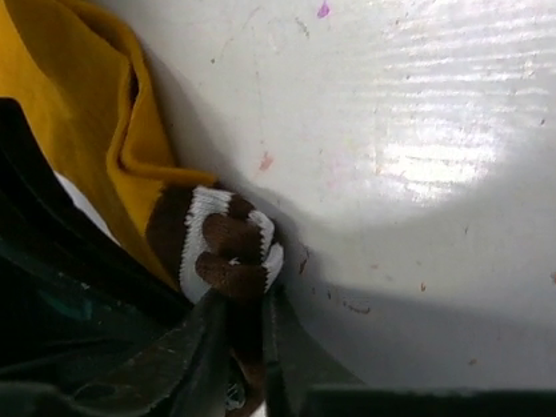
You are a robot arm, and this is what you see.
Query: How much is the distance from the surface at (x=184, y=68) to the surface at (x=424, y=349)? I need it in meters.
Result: It's about 0.098 meters.
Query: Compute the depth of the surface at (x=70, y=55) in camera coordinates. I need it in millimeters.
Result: I'd estimate 167 millimeters.
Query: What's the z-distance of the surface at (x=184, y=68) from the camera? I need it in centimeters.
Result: Estimated at 14.9 centimeters.
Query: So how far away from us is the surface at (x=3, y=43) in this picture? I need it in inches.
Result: It's about 8.7 inches away.
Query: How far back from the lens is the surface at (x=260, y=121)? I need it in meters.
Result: Roughly 0.132 meters.
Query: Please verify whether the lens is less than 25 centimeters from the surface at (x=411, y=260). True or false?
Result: True.
